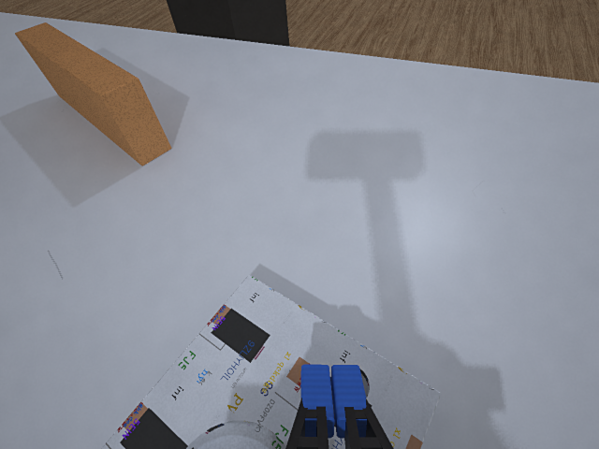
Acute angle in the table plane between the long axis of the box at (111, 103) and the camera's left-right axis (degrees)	43
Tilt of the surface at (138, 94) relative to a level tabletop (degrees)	90
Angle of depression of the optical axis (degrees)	52
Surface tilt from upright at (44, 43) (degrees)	90
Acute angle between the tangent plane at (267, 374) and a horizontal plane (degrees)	0
